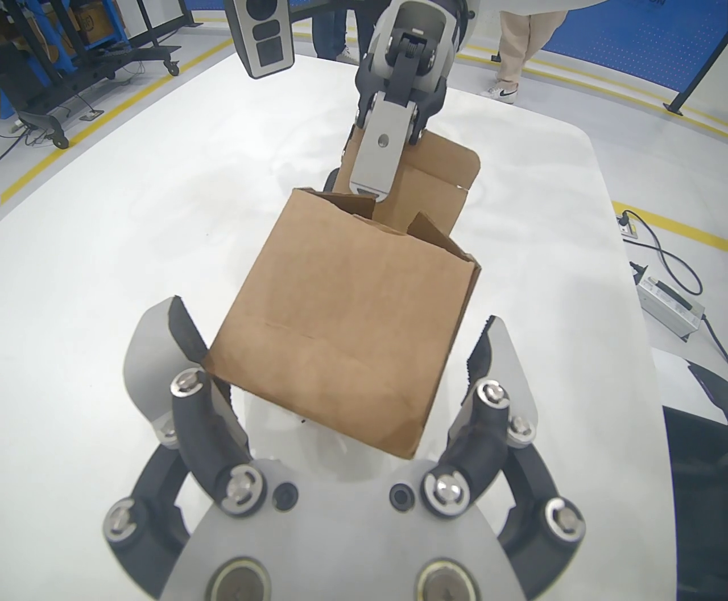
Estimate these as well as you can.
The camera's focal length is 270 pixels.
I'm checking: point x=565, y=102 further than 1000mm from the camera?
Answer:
yes
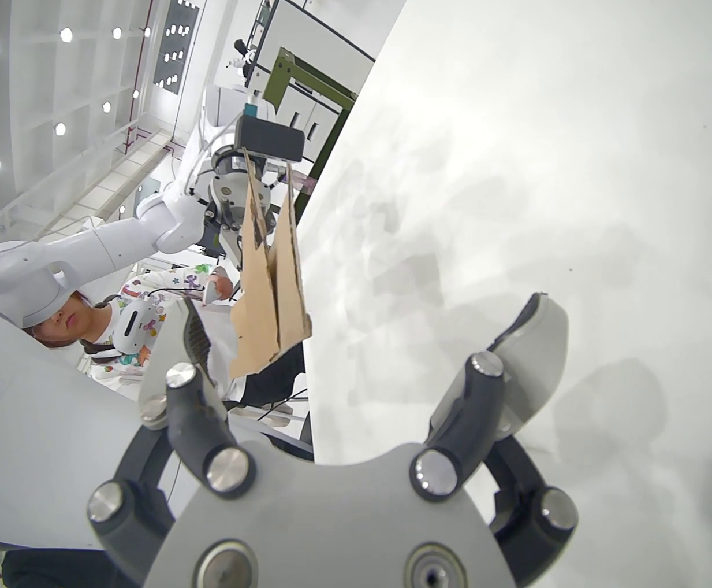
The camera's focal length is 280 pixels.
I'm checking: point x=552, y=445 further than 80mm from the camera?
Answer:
yes
